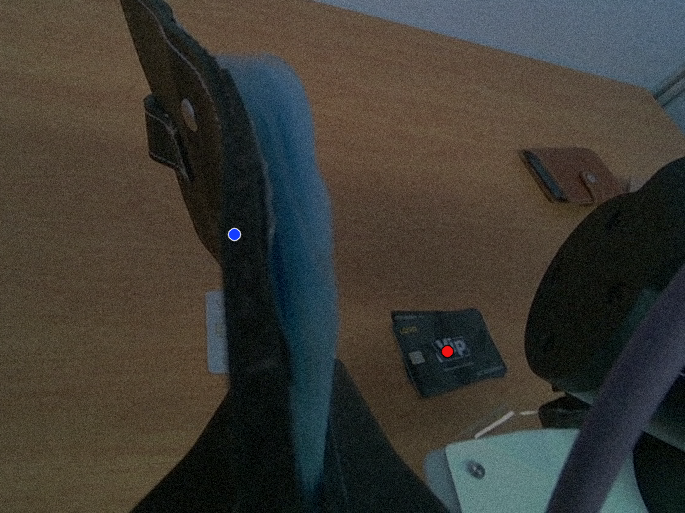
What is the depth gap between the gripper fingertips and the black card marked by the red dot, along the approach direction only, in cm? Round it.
Roughly 20 cm ahead of the tips.
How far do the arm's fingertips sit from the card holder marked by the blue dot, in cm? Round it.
Distance is 5 cm.
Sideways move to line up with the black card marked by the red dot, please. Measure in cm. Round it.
It's 11 cm right.
